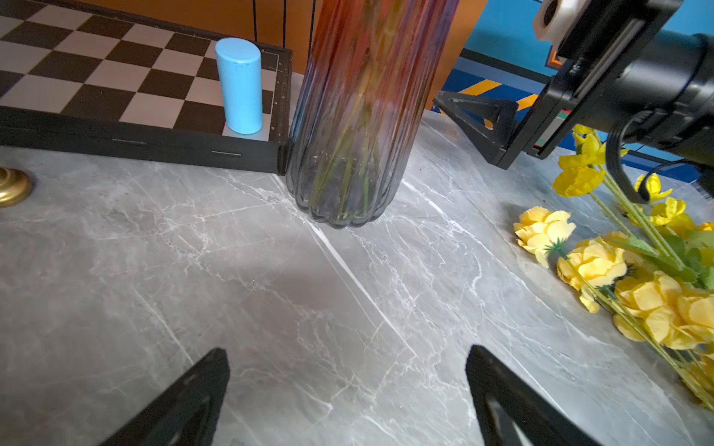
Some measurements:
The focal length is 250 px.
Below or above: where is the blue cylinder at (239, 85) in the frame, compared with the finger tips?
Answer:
The blue cylinder at (239, 85) appears above the finger tips in the frame.
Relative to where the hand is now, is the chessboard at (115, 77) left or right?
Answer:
From what I can see, left.
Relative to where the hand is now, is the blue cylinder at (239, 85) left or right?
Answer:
From what I can see, left.
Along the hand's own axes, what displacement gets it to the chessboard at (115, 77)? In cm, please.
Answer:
In the end effector's own frame, reaching the chessboard at (115, 77) takes a move of 19.6 centimeters left, 9.3 centimeters up and 17.5 centimeters forward.
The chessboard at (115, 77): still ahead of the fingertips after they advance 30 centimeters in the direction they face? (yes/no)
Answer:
No.
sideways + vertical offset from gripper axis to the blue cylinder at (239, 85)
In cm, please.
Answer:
It's 7.8 centimeters left and 8.7 centimeters up in the gripper's frame.
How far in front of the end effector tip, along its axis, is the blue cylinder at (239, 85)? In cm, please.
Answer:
13.6 centimeters from the fingertips.
